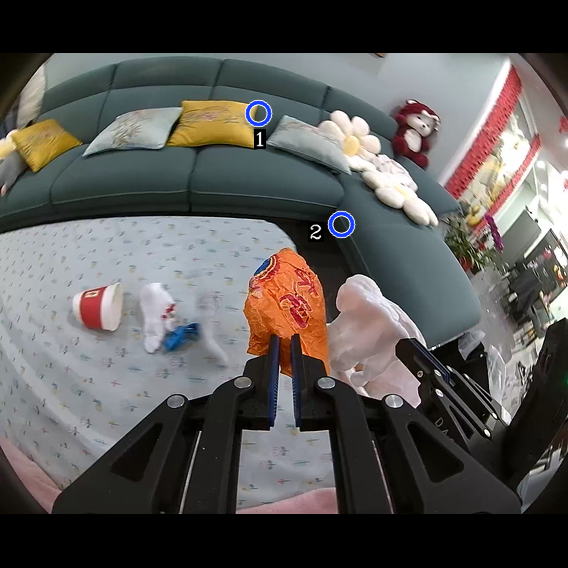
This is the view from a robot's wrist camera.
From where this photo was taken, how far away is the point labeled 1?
1006 mm
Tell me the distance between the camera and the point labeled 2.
963 mm
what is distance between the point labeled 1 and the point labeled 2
850 mm
